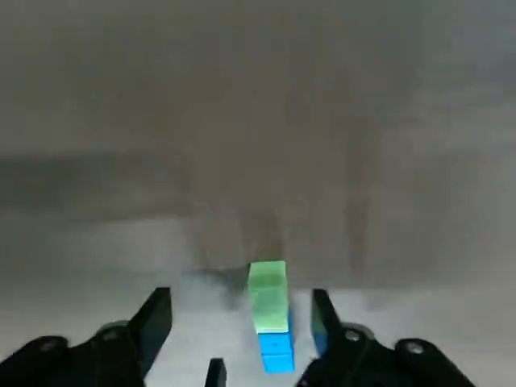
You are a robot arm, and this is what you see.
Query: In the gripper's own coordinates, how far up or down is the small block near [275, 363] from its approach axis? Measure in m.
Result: down by 0.050 meters
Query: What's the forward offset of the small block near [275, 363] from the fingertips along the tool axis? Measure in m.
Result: roughly 0.022 meters
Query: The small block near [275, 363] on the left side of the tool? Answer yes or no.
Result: no
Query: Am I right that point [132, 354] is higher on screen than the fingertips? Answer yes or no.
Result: no
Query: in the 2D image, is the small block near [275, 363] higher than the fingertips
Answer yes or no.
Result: no
